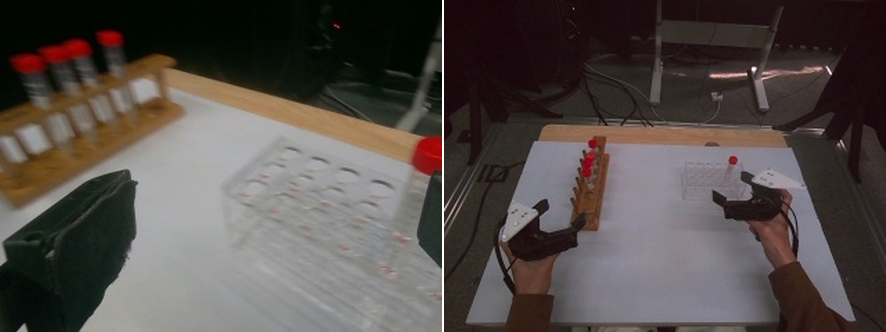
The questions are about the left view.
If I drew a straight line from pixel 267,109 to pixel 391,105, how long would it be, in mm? Around 1437 mm
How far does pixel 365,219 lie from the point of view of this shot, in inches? Around 7.0 in
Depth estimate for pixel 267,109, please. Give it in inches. Around 18.9 in
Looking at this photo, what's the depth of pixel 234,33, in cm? Around 147.9 cm
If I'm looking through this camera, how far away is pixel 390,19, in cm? Around 130.6 cm
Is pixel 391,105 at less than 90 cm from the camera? No
